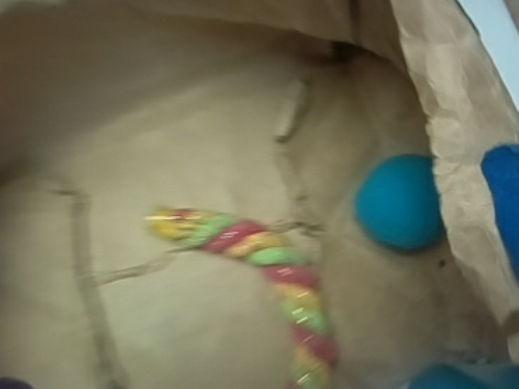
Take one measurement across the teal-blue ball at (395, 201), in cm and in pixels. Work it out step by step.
Actual size ≈ 4.0 cm
Opposite edges: (387, 158), (406, 252)
Size in pixels = √((406 - 387)² + (252 - 158)²) = 96 px
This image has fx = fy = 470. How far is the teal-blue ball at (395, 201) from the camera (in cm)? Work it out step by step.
Depth = focal length × actual size / size in pixels = 470 × 4.0 / 96 = 19.6 cm
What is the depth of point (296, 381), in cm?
19.9
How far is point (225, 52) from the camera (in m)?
0.213
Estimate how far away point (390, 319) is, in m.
0.210
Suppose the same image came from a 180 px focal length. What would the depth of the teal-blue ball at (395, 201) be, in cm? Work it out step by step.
Depth = focal length × actual size / size in pixels = 180 × 4.0 / 96 = 7.5 cm
